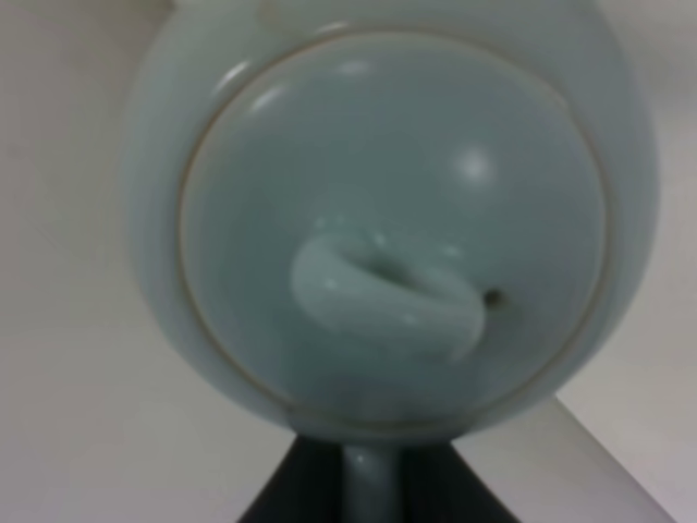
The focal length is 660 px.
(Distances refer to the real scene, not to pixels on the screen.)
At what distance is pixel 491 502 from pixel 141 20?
0.703 ft

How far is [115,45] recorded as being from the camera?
0.794 ft

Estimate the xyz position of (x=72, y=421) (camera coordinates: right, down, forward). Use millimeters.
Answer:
(-127, 70, 303)

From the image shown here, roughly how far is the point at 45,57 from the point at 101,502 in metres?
0.204

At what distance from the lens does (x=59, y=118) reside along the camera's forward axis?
0.252 metres

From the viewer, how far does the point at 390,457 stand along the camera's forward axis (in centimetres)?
10.0

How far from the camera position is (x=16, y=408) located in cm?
30.0

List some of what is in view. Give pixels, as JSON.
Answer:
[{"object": "lid", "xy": [388, 294]}, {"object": "blue porcelain teapot", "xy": [392, 218]}]

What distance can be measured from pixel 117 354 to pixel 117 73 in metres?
0.119

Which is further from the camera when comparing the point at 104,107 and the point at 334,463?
the point at 104,107

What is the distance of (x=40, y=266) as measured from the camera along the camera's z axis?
10.71 inches

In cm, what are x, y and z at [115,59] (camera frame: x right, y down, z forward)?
(-8.7, -7.6, 24.4)

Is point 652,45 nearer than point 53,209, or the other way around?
point 652,45

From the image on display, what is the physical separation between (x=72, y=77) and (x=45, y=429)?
160 mm

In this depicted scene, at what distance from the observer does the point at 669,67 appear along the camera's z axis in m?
0.168

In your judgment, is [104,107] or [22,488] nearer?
[104,107]

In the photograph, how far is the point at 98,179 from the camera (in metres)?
0.259

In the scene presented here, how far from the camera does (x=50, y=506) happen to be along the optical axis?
12.60 inches
